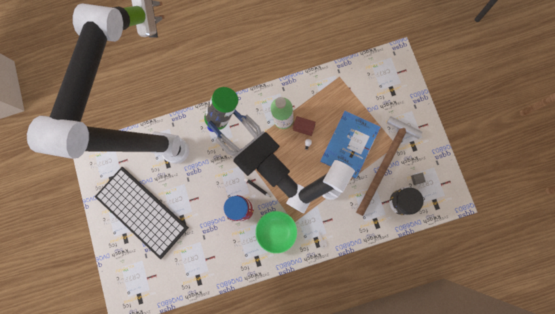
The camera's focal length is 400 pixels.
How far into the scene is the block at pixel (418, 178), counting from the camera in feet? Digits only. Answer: 4.0
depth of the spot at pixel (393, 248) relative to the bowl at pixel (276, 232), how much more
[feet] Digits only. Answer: 1.9
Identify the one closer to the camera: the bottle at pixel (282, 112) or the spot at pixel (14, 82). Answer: bottle at pixel (282, 112)
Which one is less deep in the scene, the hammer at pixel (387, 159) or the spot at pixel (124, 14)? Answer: spot at pixel (124, 14)
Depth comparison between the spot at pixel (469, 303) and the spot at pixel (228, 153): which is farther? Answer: spot at pixel (469, 303)
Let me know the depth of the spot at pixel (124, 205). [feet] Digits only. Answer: 4.2
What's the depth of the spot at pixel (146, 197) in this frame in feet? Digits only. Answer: 4.2
